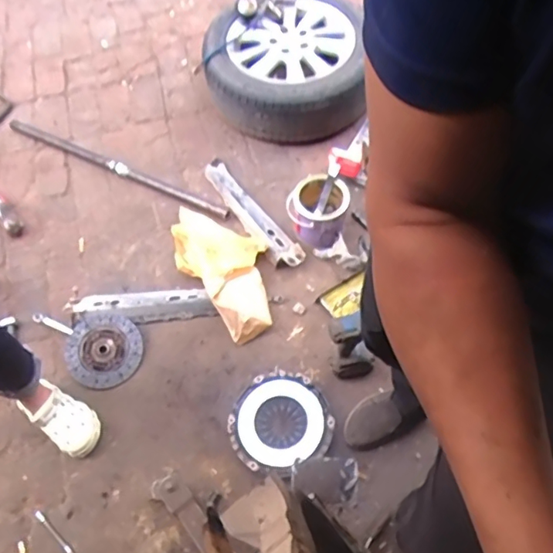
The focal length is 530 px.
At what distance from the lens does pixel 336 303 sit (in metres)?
1.48

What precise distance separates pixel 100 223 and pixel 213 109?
23.20 inches

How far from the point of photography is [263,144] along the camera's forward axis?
1.82 metres

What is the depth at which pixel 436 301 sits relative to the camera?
353mm

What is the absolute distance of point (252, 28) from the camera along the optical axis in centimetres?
189.2

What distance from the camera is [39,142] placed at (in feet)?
6.17

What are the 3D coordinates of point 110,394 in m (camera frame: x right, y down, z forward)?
(-0.430, 0.304, 1.367)

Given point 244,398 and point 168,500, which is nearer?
point 168,500

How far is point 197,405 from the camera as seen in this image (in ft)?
4.47

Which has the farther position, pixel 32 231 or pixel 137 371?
pixel 32 231

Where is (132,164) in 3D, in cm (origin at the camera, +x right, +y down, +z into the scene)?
(-50.0, -38.8, 183.7)

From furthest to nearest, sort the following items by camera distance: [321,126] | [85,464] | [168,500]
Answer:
[321,126] → [85,464] → [168,500]

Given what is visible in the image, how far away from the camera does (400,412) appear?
1.30 m

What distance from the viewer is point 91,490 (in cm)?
125.6

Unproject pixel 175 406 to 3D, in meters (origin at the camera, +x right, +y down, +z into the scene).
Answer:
(-0.260, 0.335, 1.362)

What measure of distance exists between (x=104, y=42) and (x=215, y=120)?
0.95 metres

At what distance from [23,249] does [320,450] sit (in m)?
1.05

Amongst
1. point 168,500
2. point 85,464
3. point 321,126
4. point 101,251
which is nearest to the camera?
point 168,500

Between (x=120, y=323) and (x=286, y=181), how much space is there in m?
0.70

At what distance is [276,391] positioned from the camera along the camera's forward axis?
4.385 feet

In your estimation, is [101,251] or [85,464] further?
[101,251]

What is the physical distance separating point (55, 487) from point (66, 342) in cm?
36.4

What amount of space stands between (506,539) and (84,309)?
53.23 inches
